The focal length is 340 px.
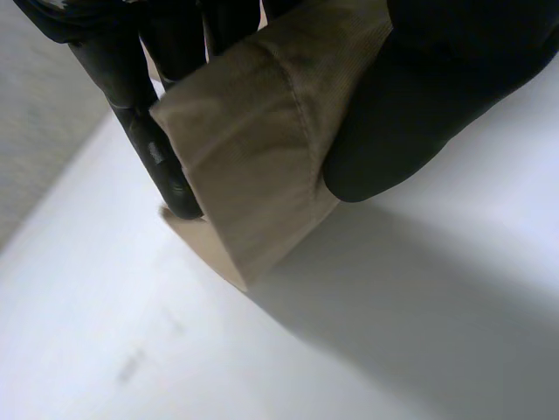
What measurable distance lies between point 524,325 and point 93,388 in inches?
11.57

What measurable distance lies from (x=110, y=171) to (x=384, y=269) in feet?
1.51

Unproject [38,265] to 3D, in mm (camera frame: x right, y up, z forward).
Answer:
(-349, -76, 492)

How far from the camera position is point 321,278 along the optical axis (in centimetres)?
20.2

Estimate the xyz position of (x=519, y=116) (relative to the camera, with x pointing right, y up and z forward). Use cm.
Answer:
(13.2, 5.3, 18.8)

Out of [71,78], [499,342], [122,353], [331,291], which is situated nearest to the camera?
[499,342]

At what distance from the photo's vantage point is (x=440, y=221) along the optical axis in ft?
0.60

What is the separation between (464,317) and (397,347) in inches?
1.32

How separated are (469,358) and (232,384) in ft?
0.42

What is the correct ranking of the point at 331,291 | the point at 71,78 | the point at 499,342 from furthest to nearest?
the point at 71,78 > the point at 331,291 > the point at 499,342

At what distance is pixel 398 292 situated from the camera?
0.18 meters

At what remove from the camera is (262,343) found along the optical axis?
204 millimetres

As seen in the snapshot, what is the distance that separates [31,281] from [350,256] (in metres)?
0.48

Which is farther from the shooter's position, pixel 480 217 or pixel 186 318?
pixel 186 318

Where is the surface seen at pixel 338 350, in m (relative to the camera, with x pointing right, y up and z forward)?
(0.030, -0.071, 0.177)

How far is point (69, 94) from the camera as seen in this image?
645mm

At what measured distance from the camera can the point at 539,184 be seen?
167 mm

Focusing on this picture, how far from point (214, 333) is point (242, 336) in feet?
0.08

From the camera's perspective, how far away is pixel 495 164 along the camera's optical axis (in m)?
0.18

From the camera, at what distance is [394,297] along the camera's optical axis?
17.6 centimetres

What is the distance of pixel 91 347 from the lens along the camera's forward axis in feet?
0.98

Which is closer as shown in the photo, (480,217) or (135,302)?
(480,217)

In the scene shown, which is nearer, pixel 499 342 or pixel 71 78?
pixel 499 342
